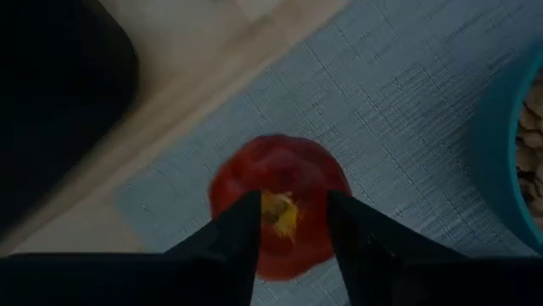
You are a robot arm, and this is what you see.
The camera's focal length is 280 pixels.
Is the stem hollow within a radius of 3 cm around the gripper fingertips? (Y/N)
Y
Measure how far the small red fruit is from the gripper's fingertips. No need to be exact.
~2 cm
